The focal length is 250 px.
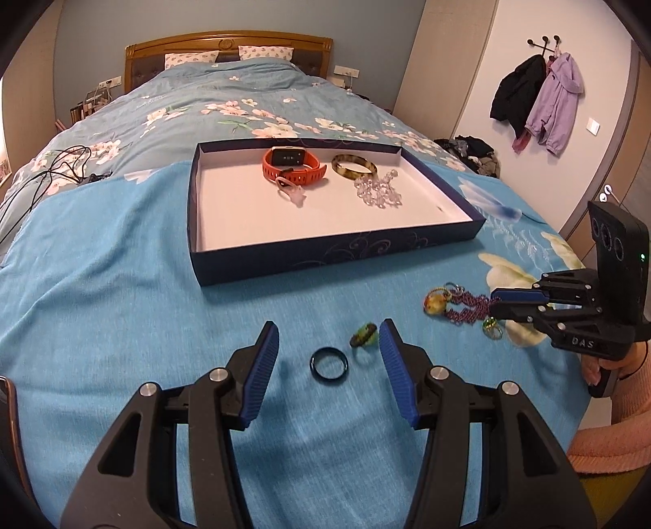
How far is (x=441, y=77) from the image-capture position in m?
1.601

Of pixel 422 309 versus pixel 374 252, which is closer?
pixel 422 309

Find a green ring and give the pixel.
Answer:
(363, 334)

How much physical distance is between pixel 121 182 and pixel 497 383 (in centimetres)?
43.0

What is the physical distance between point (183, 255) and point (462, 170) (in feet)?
2.851

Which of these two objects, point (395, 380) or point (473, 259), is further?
point (473, 259)

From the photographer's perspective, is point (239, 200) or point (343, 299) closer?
point (343, 299)

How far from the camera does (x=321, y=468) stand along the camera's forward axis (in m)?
0.094

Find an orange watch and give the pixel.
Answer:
[295,162]

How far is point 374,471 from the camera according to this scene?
9.6 cm

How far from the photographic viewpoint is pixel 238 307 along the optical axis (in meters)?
0.151

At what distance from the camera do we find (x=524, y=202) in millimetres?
454

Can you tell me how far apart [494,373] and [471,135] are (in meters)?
2.026

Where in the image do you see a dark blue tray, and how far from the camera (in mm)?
[325,261], 187 mm

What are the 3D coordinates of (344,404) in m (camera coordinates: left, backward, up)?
(-0.009, -0.122, -0.078)

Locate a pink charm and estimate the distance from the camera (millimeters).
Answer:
[295, 193], 240 millimeters

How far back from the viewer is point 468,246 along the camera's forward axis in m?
0.257

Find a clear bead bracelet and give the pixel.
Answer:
(379, 189)

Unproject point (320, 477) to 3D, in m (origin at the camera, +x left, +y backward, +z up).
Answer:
(0.004, -0.090, -0.107)

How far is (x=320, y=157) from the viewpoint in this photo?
1.035ft

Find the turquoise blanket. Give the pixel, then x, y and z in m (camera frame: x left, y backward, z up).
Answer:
[122,305], at (0.140, -0.126, -0.029)

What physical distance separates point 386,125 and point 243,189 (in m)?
0.939

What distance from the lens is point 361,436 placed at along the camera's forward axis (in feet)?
0.361
